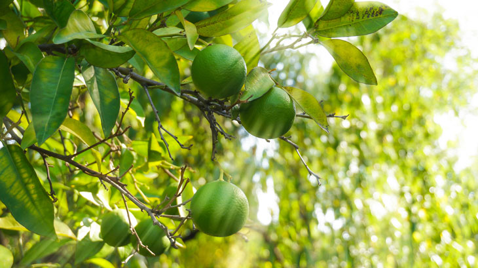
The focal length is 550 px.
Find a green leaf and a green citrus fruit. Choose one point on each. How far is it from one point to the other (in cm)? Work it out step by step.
Green leaf: at (51, 94), depth ≈ 51.9 cm
Green citrus fruit: at (219, 208), depth ≈ 59.8 cm
Offset in the image plane ≈ 19.5 cm
Depth offset = 59.8 − 51.9 = 7.9 cm
Distance = √(offset in the image plane² + depth offset²) = √(19.5² + 7.9²) = 21.0 cm
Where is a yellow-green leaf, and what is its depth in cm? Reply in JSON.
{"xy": [351, 61], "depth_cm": 61.6}
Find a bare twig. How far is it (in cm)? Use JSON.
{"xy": [301, 158], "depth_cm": 62.8}
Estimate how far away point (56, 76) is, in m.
0.532
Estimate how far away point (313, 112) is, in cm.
59.5
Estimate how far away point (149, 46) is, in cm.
54.0
